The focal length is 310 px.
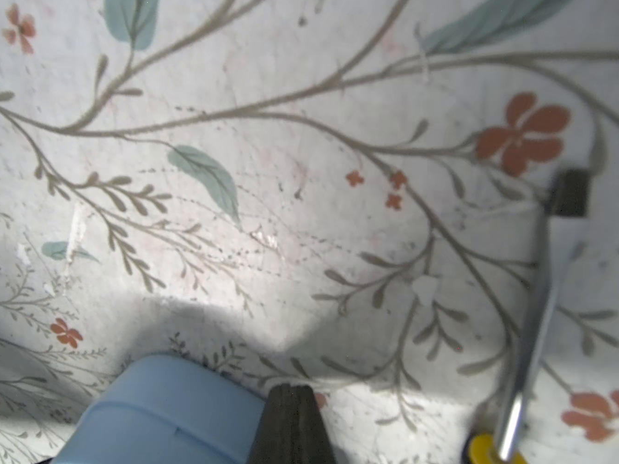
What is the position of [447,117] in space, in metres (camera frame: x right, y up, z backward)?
(0.030, 0.023, -0.069)

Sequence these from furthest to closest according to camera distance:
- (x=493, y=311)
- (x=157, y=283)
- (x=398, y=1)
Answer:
(x=157, y=283) > (x=493, y=311) > (x=398, y=1)

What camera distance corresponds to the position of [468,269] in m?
0.081

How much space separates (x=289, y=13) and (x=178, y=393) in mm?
108

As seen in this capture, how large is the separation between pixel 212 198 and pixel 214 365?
0.200 ft

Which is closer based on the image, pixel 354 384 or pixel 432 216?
pixel 432 216

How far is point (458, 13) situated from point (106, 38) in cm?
8.3

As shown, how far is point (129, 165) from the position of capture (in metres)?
0.089

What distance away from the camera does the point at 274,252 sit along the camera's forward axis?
0.091 m

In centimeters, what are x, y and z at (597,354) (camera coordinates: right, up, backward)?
(7.3, -2.9, -8.3)

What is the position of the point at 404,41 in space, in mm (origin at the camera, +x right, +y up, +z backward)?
(20, 37, -65)

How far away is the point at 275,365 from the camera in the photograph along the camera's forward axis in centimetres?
10.7

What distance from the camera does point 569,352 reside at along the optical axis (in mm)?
84

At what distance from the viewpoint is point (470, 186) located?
0.073 metres

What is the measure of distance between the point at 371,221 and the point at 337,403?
6.4 cm

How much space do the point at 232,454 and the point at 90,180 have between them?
0.298 feet

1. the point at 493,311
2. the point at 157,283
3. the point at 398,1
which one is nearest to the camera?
the point at 398,1

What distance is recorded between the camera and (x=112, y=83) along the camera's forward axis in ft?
0.264

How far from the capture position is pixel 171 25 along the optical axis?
2.84 inches

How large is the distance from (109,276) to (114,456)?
2.04 inches

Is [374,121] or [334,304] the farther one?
[334,304]

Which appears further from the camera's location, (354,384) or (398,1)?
(354,384)

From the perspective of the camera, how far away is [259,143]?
0.079 m
